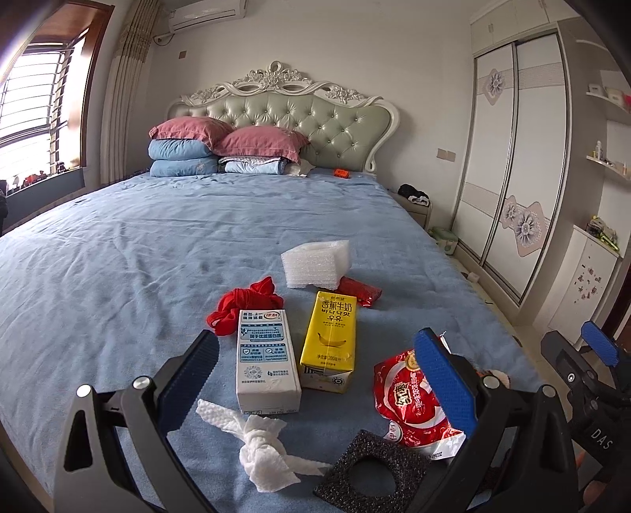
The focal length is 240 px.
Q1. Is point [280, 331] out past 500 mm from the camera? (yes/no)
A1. No

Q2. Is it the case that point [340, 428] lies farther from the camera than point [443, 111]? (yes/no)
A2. No

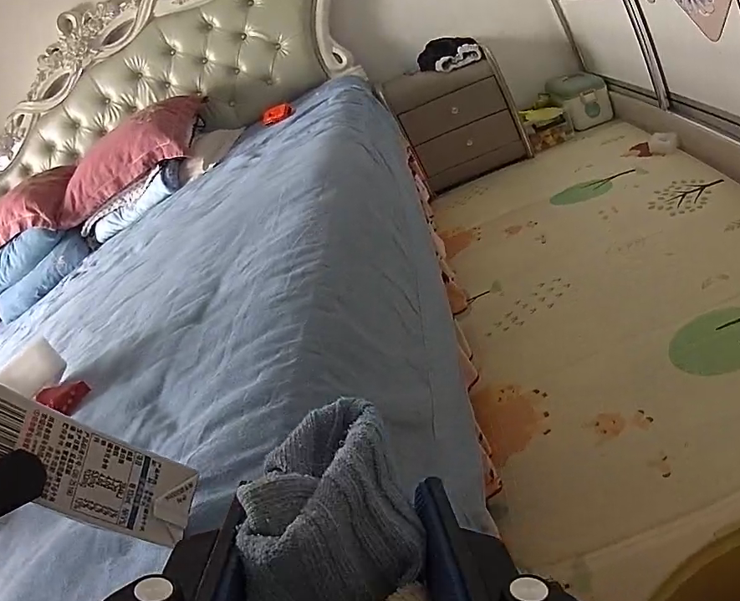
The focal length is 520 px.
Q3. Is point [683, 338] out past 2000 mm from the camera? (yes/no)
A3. No

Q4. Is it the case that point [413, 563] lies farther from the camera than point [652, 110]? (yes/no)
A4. No

